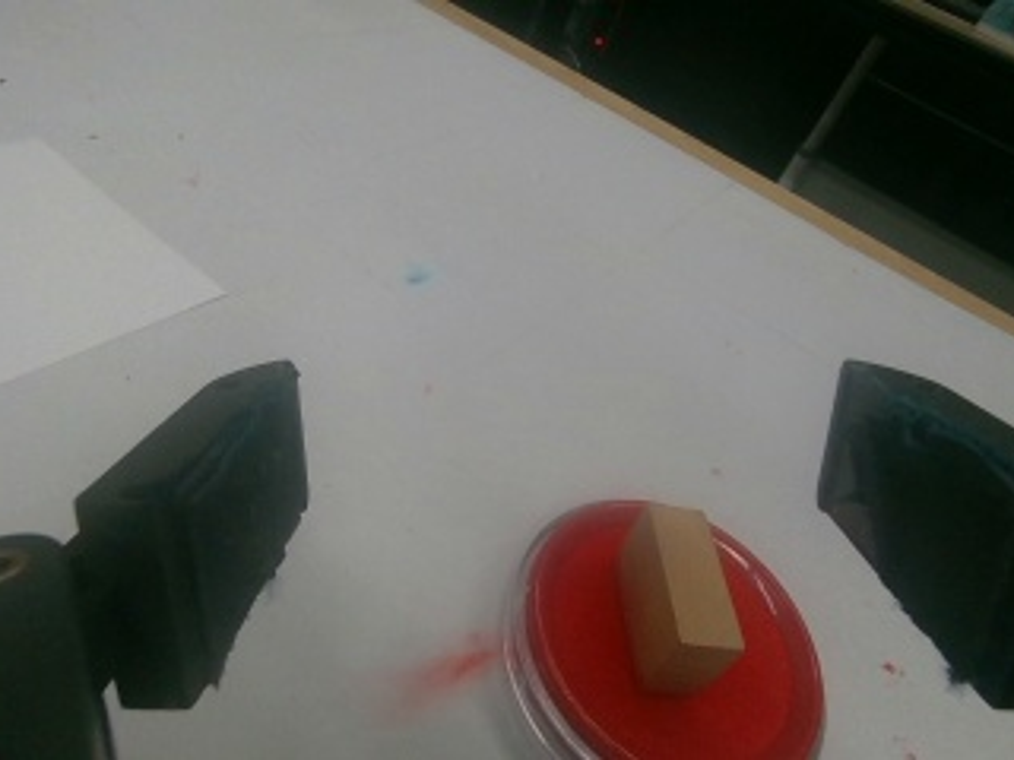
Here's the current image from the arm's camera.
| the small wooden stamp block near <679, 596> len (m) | 0.04 |
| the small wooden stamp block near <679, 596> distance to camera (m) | 0.14 |
